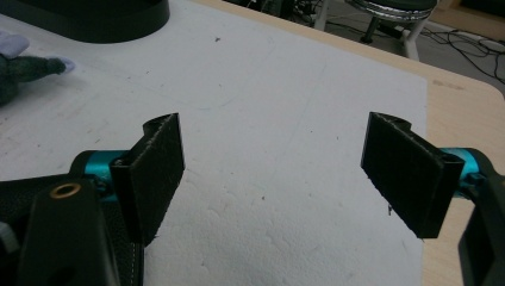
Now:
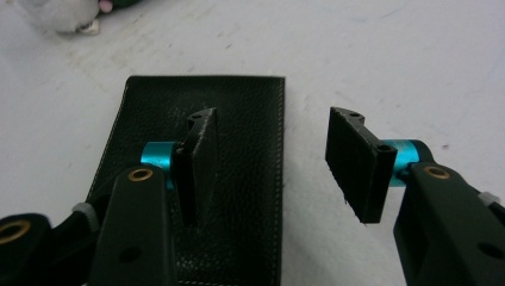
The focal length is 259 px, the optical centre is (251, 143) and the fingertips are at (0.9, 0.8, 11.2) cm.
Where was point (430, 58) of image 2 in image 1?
[254, 134]
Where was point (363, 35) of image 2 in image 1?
[208, 121]
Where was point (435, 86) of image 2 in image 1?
[257, 154]
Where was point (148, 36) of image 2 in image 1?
[14, 138]
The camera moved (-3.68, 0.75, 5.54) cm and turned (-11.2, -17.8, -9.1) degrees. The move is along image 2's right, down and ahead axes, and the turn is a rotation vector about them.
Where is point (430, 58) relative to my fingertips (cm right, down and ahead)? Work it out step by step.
In image 1: (254, 134)
Lens distortion: small
With the camera's turn undone = (254, 134) rotated by (11.2, 17.8, 9.1) degrees = (344, 88)
Shift in x = 344 - 430 = -86 px
Pixels from centre = 344 - 251 = 93 px
Depth = (focal length × move right - pixels from centre × move ahead) / shift = (259 × (-3.68) - 93 × 5.54) / (-86) = (-953.12 - 515.22) / (-86) = -1468.34 / (-86) = 17.1 cm
Right of the camera ≈ 12.0 cm
Down from the camera ≈ -5.7 cm
From the fingertips = (right, down, depth) - fingertips = (12.0, -5.7, 17.1) - (0.9, 0.8, 11.2) = (11.1, -6.5, 5.9) cm
Between the fingers? no
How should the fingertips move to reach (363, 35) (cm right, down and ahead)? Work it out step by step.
In image 1: (208, 121)
Lens distortion: small
With the camera's turn undone = (208, 121) rotated by (11.2, 17.8, 9.1) degrees = (297, 68)
Shift in x = 297 - 363 = -66 px
Pixels from centre = 297 - 251 = 46 px
Depth = (focal length × move right - pixels from centre × move ahead) / shift = (259 × (-3.68) - 46 × 5.54) / (-66) = (-953.12 - 254.84) / (-66) = -1207.96 / (-66) = 18.3 cm
Right of the camera = (x - centre x) × depth / focal length = (363 - 251) × 18.3 / 259 = 7.9 cm
Down from the camera = (y - centre y) × depth / focal length = (35 - 143) × 18.3 / 259 = -7.6 cm
From the fingertips = (right, down, depth) - fingertips = (7.9, -7.6, 18.3) - (0.9, 0.8, 11.2) = (7.0, -8.4, 7.1) cm
Between the fingers? no
